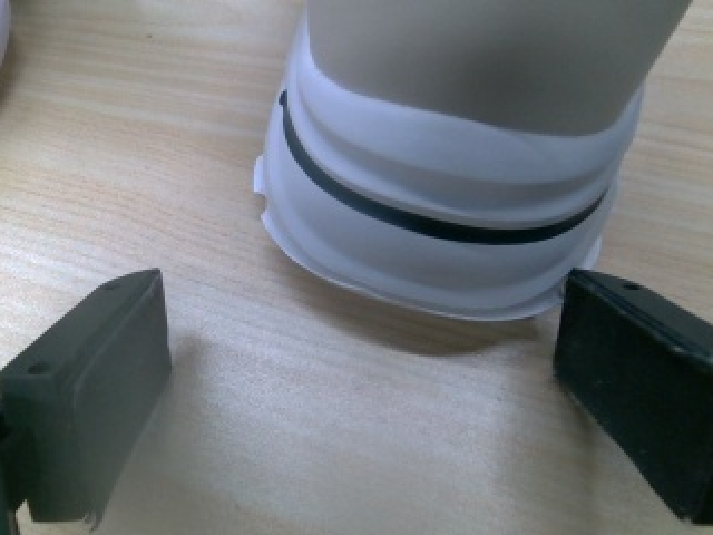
**Range to the surface at column 453, row 65? Roughly is fine.**
approximately 7 centimeters

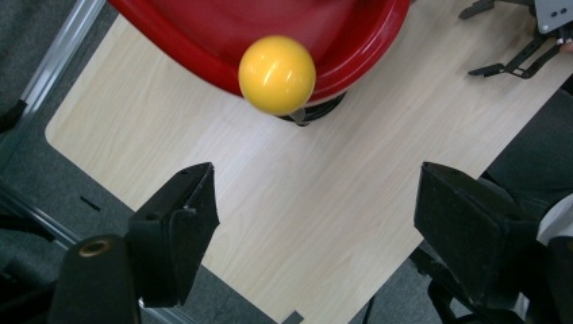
**Range to the surface at column 126, row 118? Roughly is fine.**
approximately 47 centimeters

